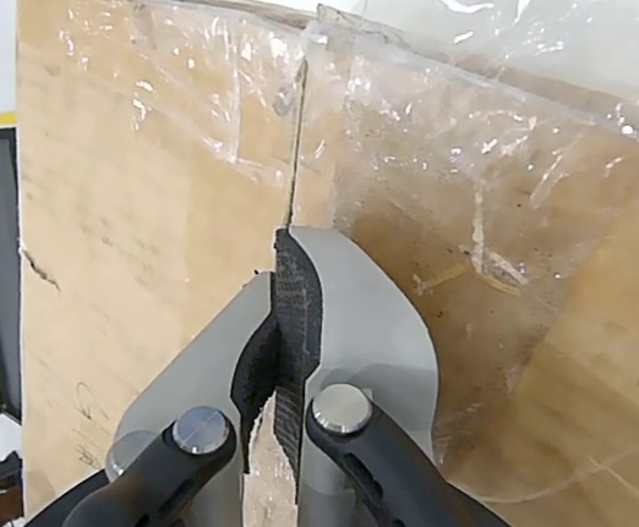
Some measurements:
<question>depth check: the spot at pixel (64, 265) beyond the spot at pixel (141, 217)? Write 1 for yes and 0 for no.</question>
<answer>1</answer>
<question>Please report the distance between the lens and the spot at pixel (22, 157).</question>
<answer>about 18.5 cm</answer>
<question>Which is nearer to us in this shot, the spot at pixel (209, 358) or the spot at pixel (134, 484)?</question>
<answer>the spot at pixel (134, 484)</answer>
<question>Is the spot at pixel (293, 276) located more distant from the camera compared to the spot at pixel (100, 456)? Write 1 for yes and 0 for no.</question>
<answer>0</answer>
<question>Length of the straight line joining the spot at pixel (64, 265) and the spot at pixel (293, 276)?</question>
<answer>about 10.6 cm</answer>
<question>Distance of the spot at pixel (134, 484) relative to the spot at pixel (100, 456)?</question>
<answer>about 13.3 cm</answer>
